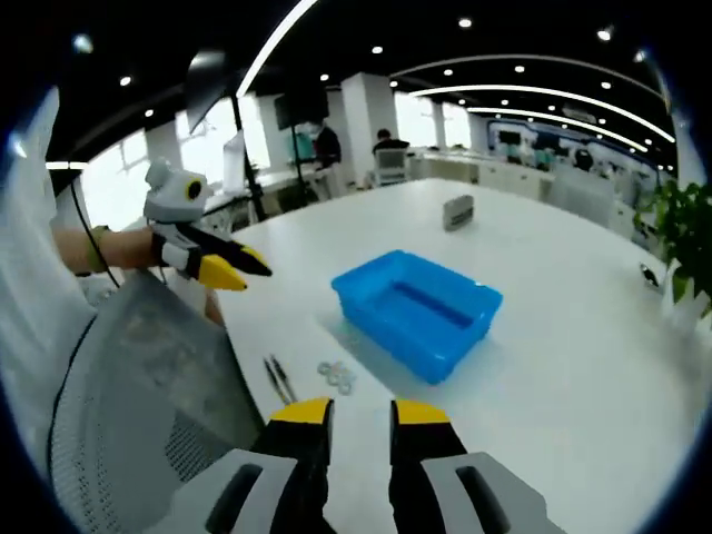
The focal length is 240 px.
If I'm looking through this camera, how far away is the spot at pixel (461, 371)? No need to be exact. approx. 22 centimetres
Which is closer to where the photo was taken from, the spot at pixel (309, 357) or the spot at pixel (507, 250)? the spot at pixel (309, 357)
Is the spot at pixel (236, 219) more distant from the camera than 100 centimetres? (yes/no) yes
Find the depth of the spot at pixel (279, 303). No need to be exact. approx. 35 centimetres
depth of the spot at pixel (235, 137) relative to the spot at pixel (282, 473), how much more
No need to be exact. approx. 64 centimetres
